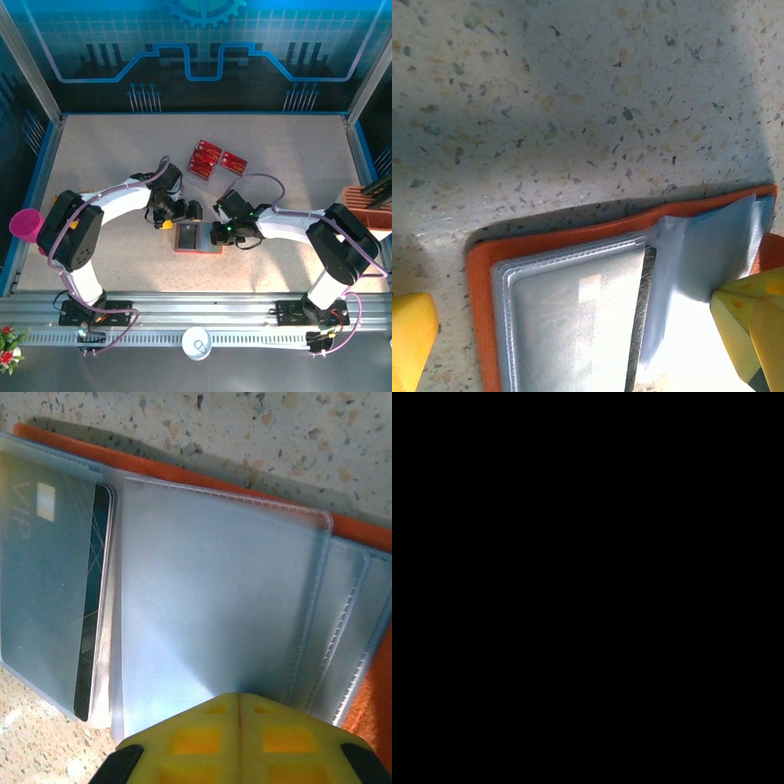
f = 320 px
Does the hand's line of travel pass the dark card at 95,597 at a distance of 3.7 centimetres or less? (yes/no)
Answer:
No.
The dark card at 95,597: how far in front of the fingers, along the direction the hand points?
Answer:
2.3 centimetres.
